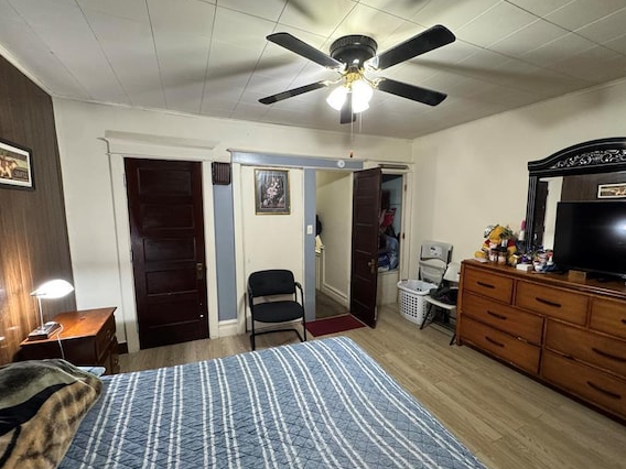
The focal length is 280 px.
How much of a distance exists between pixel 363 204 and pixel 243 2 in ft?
8.28

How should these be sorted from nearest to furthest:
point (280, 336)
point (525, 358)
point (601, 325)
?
point (601, 325) → point (525, 358) → point (280, 336)

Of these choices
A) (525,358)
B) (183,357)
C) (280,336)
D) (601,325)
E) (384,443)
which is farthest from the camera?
(280,336)

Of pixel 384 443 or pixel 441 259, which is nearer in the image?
pixel 384 443

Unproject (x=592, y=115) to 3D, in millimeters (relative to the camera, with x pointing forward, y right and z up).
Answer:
(2289, 2317, 985)

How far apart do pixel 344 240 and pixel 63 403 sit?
3.47 metres

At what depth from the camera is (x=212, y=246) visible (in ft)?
10.1

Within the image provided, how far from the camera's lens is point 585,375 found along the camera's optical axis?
1958 millimetres

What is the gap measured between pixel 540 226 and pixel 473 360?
144 centimetres

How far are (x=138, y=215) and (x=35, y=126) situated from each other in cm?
97

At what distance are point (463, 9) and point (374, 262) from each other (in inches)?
96.1

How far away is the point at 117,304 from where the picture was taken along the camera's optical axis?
109 inches

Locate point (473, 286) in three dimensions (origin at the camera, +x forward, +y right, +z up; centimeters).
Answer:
(277, 164, -54)

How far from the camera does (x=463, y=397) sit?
2106 millimetres

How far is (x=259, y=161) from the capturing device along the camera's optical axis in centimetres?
321

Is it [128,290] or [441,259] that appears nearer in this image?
[128,290]

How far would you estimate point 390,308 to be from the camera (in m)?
4.05

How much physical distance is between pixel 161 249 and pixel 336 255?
2.53m

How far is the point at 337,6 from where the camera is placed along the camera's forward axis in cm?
137

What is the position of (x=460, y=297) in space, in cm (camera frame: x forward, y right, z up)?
(289, 157, -68)

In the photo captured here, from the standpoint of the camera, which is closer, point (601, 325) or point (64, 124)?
point (601, 325)

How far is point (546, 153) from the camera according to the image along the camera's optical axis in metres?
2.59

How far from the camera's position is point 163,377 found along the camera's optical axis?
4.95ft
